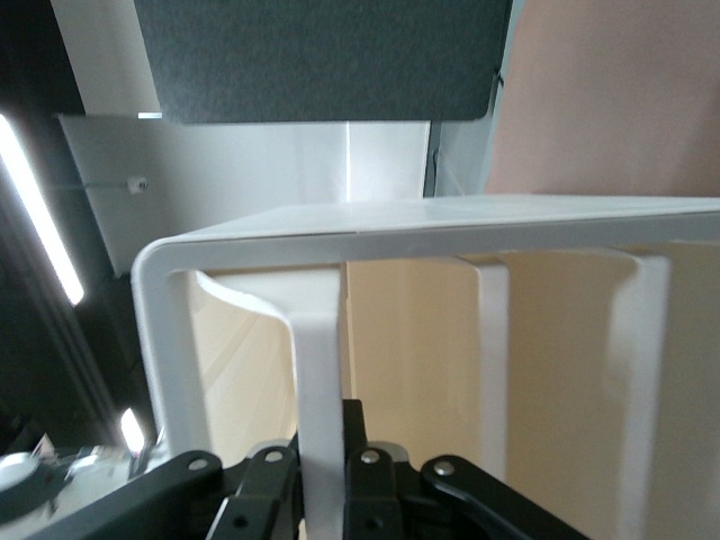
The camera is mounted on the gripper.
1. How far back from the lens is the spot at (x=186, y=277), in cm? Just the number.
17.3
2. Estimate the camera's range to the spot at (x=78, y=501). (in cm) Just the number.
41.1
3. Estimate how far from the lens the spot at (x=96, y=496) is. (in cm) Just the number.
41.9
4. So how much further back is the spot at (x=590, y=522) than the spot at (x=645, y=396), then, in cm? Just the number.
3.4
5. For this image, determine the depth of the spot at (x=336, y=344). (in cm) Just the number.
11.9
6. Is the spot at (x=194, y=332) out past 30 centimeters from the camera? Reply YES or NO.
NO
